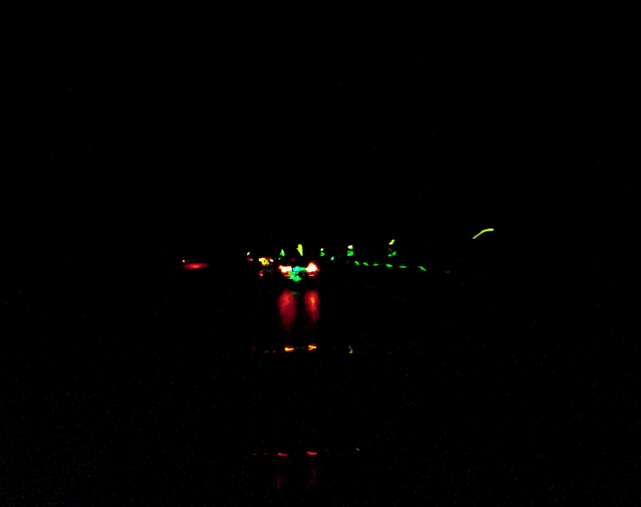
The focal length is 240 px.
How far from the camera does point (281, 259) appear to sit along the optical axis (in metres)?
46.0

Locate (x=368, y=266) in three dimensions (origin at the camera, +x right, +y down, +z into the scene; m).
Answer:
(3.55, 1.17, 19.78)

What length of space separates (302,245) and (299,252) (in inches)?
48.0

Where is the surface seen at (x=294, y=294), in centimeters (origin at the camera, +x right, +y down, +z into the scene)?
(-137, 185, 1066)

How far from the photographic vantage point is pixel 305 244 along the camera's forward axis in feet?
129

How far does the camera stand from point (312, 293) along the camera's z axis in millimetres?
10585

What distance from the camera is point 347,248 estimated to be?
24.7 meters

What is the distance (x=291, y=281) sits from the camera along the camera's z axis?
10.9 m

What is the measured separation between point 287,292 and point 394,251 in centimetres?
915

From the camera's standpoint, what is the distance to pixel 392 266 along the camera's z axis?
16225 mm

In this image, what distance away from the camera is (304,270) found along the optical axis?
36.5 ft

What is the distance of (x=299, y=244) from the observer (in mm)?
39337

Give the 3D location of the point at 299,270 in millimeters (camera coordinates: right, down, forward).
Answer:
(-1180, 837, 11070)

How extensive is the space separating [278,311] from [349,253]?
18143mm

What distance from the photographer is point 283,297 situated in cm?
954
